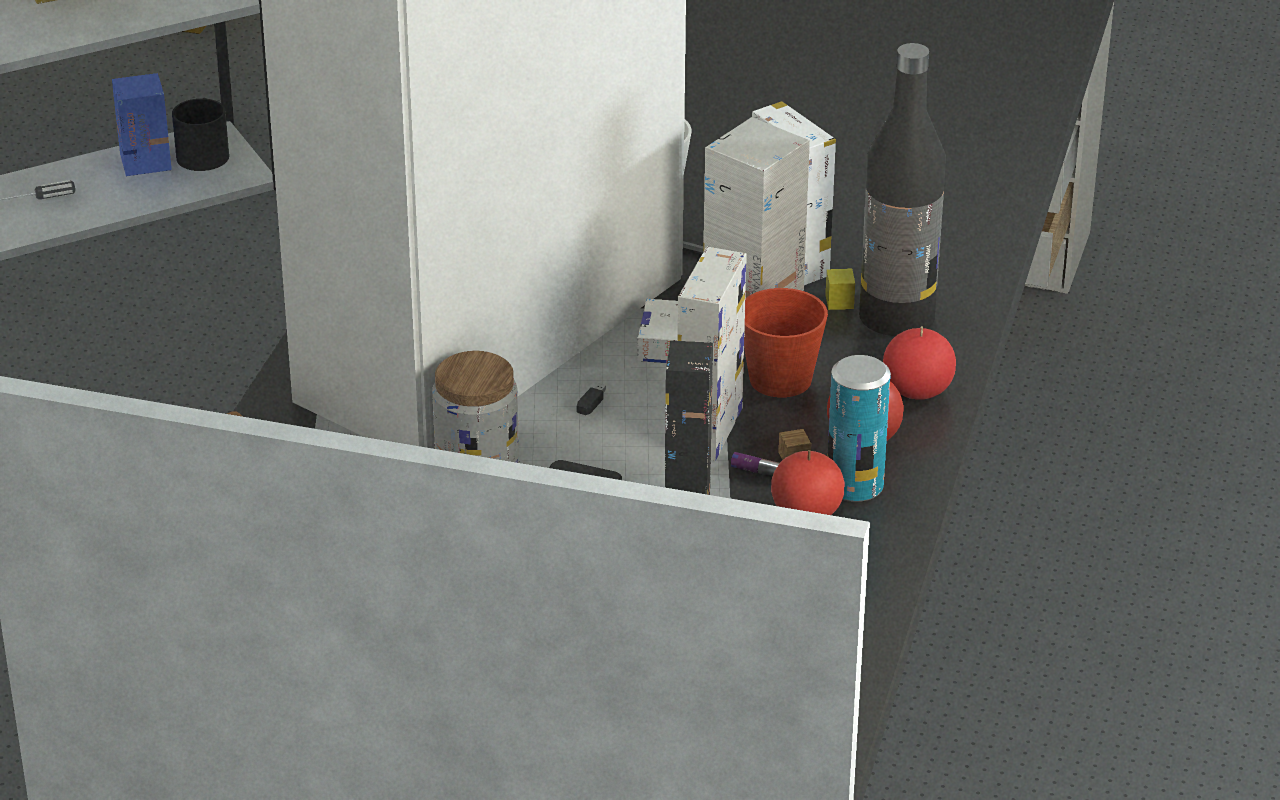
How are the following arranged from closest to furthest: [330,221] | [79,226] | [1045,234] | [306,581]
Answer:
[306,581] < [330,221] < [1045,234] < [79,226]

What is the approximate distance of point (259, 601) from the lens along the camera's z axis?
7.914 feet

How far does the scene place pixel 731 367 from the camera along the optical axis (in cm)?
285.6

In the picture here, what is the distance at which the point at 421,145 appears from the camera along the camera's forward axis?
2674mm

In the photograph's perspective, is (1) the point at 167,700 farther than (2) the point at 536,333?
No

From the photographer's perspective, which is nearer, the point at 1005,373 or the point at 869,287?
the point at 869,287

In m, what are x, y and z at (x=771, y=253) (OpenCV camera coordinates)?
(0.129, -0.143, 2.990)

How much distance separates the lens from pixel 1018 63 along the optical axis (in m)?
3.487

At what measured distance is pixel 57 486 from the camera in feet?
7.875

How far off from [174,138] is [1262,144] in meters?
1.690

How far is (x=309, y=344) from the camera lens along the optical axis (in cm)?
288.0

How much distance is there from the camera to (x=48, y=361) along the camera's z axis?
4287 mm

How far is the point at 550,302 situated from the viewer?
293.5 centimetres

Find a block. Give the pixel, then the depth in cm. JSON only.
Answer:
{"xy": [840, 289], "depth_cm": 306.0}

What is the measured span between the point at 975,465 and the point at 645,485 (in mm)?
1883

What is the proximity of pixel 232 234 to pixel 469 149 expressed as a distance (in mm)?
1881

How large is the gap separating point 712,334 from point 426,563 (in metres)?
0.530

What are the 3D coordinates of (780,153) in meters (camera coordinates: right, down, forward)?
(0.135, -0.238, 2.946)
